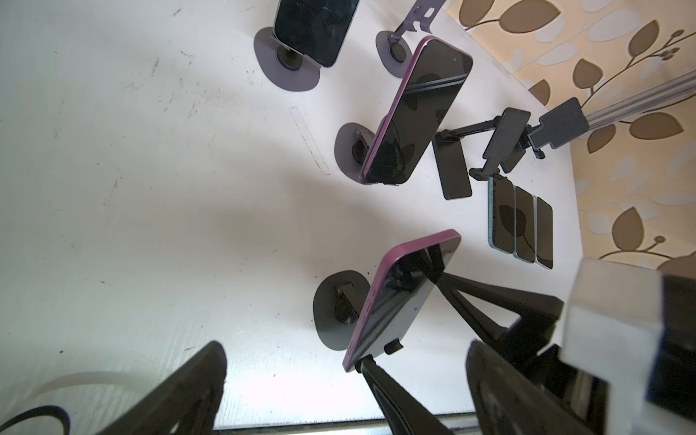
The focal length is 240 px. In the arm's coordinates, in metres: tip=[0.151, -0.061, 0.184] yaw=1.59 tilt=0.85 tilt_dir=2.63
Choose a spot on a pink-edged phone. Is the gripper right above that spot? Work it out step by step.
Pink-edged phone: at (411, 266)
Where the gripper would land: (255, 310)
Gap right in the image: about 0.068 m
Gap up in the image: about 0.035 m
Image right, in the arm's axes = (cos(yaw), sin(yaw)) = (cos(1.59), sin(1.59)) = (-0.019, 1.000)
Image up, in the arm's axes = (-sin(yaw), cos(yaw)) = (-1.000, -0.019)
Move = gap right * image right + gap up * image up = 0.068 * (-0.019, 1.000) + 0.035 * (-1.000, -0.019) = (-0.036, 0.067) m
Goal = tip + move = (0.151, -0.061) + (-0.036, 0.067) = (0.115, 0.006) m
Distance to move = sqrt((-0.036)^2 + 0.067^2) = 0.076 m
Lined up (within 0.02 m)? 0.076 >= 0.02, so no
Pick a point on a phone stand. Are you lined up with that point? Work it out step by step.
Phone stand: at (288, 68)
Where the gripper would land: (255, 310)
Gap right in the image: about 0.016 m
Gap up in the image: about 0.273 m
Image right, in the arm's axes = (cos(yaw), sin(yaw)) = (cos(1.59), sin(1.59)) = (-0.019, 1.000)
Image up, in the arm's axes = (-sin(yaw), cos(yaw)) = (-1.000, -0.019)
Move = gap right * image right + gap up * image up = 0.016 * (-0.019, 1.000) + 0.273 * (-1.000, -0.019) = (-0.273, 0.011) m
Goal = tip + move = (0.151, -0.061) + (-0.273, 0.011) = (-0.122, -0.050) m
Distance to move = sqrt((-0.273)^2 + 0.011^2) = 0.273 m
Lined up (within 0.02 m)? 0.273 >= 0.02, so no
